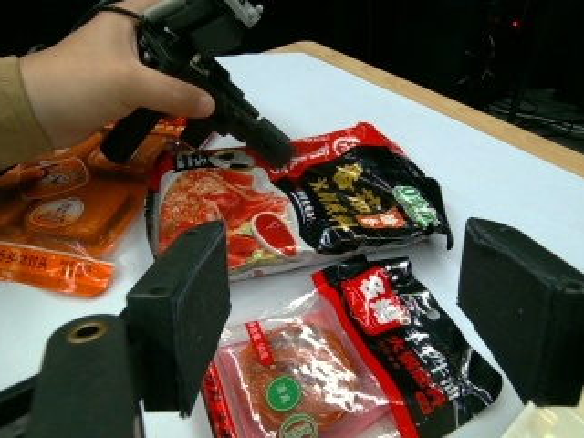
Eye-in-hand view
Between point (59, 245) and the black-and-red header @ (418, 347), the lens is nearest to the black-and-red header @ (418, 347).
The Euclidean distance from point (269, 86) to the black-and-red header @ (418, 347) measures 38 centimeters.
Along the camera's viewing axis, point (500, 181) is 35 centimeters out.
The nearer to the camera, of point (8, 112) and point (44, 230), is point (8, 112).
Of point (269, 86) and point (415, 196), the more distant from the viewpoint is point (269, 86).
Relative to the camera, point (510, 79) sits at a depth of 178 centimeters.
